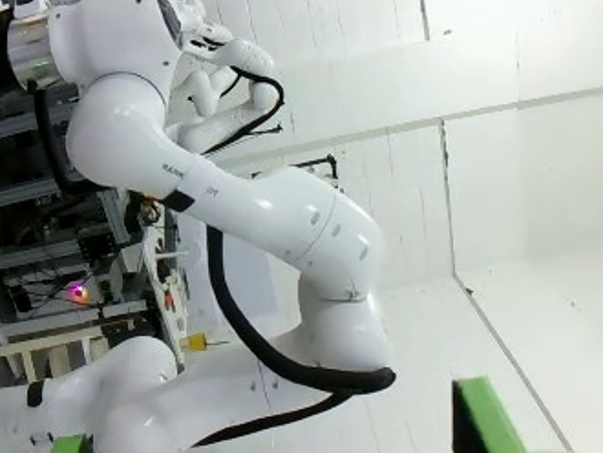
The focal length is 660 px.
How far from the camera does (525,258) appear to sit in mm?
4227

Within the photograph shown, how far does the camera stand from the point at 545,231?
4146 millimetres

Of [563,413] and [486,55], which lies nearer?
[563,413]

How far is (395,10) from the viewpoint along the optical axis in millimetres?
3502

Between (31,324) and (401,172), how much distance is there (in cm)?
227.8

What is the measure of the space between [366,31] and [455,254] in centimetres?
153.4

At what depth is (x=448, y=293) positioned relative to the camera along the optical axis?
4.098m

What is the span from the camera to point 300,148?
12.493 feet

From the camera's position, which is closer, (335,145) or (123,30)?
(123,30)

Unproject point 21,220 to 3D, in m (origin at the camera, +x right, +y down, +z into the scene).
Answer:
(-1.169, -0.029, 2.601)

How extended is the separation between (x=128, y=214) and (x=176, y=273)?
344 mm

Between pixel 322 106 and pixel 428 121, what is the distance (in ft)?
2.070

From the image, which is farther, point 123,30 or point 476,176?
point 476,176

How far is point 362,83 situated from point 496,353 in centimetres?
165.5

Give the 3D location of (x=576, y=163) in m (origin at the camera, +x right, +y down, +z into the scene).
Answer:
(1.748, -0.399, 3.960)

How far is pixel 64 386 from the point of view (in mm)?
874

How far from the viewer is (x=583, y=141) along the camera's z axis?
12.791 ft

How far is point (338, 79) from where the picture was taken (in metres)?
3.654

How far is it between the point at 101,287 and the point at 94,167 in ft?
7.300

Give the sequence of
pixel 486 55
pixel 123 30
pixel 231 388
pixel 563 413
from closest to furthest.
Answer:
pixel 123 30, pixel 231 388, pixel 563 413, pixel 486 55

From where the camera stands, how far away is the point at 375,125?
12.426 feet

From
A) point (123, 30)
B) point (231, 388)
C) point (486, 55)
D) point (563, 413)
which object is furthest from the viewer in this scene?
point (486, 55)

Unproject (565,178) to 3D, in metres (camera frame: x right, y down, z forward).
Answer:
(1.681, -0.308, 3.991)
